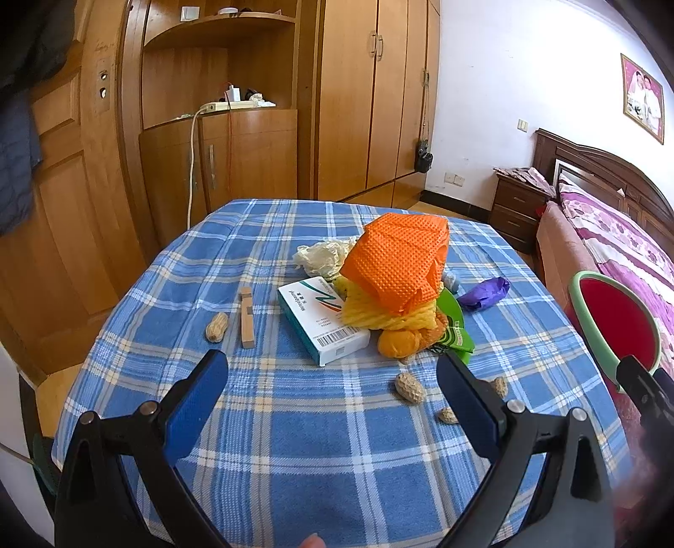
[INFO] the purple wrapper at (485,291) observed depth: 257 mm
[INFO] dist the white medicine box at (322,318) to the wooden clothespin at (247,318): 71 mm
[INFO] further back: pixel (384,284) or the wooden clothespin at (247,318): The wooden clothespin at (247,318)
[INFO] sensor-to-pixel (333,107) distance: 810 mm
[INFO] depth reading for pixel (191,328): 217 mm
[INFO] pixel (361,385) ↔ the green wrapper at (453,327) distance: 109 mm
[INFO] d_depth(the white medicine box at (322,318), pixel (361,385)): 30 mm
